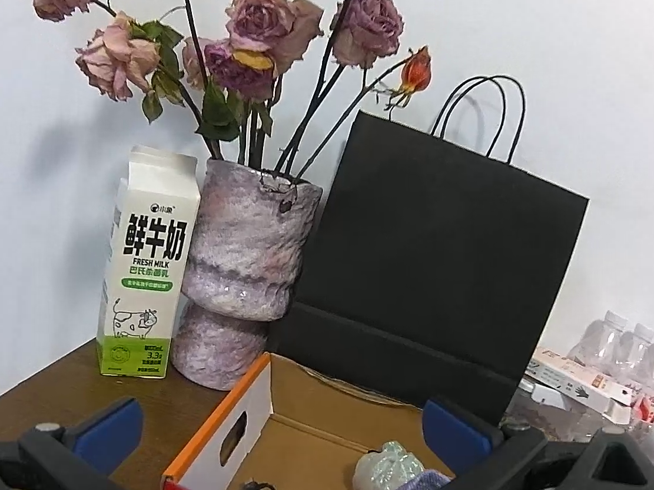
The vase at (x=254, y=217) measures 4in across.
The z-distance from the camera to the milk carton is 15in.
